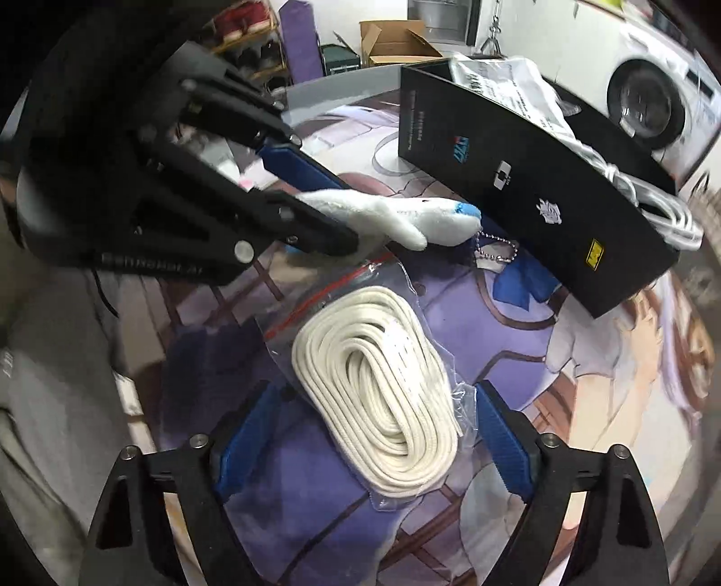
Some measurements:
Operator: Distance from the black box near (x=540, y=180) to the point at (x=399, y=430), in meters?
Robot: about 0.126 m
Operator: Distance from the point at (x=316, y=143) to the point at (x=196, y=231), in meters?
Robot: about 0.163 m
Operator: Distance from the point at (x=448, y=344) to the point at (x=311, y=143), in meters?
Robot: about 0.182 m
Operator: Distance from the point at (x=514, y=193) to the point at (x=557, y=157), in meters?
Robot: about 0.036 m
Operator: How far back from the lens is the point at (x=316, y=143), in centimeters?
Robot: about 18.6 cm
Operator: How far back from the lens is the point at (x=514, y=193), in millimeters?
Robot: about 118 mm
